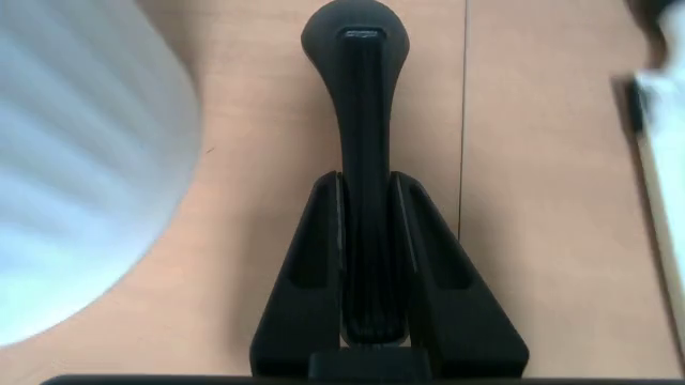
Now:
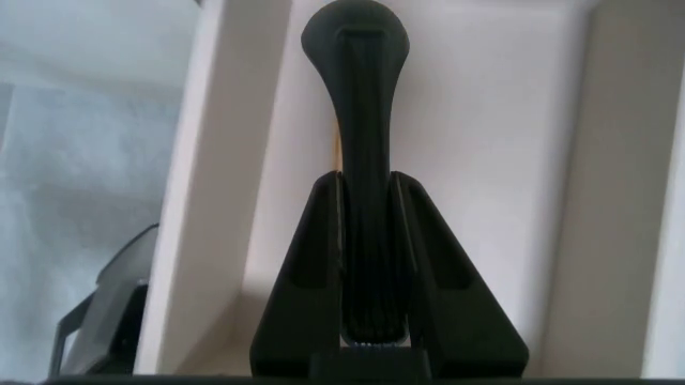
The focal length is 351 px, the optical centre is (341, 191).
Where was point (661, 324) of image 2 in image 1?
out of view
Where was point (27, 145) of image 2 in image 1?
out of view
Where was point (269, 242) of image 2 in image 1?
out of view
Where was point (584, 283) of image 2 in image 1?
out of view
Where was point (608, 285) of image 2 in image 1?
out of view
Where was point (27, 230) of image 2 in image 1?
out of view
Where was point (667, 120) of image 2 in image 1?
out of view
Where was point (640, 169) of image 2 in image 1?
out of view
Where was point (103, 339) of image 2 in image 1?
out of view
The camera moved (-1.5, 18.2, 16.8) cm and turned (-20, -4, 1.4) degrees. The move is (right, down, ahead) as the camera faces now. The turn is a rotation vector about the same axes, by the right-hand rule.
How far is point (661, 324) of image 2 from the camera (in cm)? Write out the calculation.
In image 1: out of view, so can't triangulate
Estimated depth ≈ 20.7 cm
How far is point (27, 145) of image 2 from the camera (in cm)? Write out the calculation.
In image 1: out of view, so can't triangulate
Estimated depth ≈ 92.9 cm
